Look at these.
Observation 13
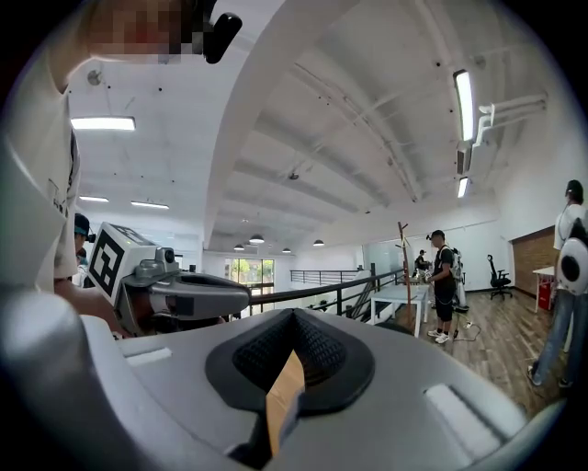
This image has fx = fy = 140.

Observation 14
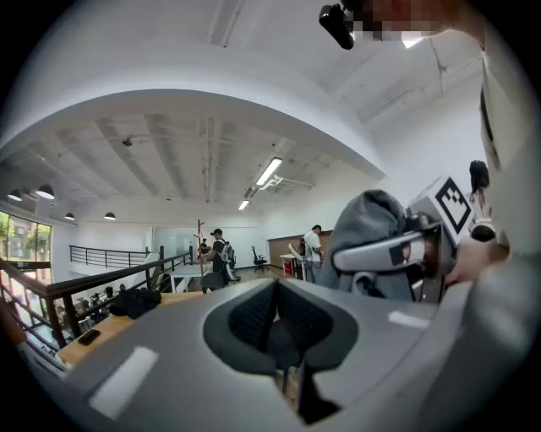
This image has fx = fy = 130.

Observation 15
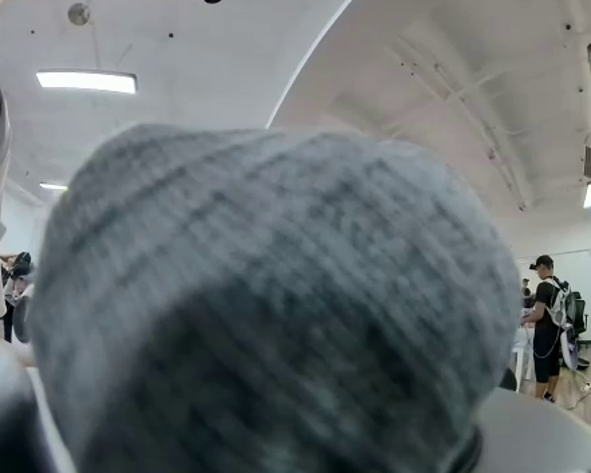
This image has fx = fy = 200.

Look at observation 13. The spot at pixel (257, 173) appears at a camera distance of 3.28 m.
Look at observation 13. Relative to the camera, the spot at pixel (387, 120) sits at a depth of 1.66 m.
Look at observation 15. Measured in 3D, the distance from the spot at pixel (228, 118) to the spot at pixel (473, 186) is 4.84 m.
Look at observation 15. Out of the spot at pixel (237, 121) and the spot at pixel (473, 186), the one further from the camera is the spot at pixel (473, 186).
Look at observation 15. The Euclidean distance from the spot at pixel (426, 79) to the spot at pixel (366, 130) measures 1.10 m.
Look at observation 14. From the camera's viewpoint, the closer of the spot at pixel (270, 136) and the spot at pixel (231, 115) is the spot at pixel (231, 115).
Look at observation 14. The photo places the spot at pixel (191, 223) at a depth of 5.65 m.
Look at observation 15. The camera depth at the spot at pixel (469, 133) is 2.10 m.
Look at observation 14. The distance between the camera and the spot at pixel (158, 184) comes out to 4.05 m.
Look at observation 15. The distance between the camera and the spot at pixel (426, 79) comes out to 1.57 m.
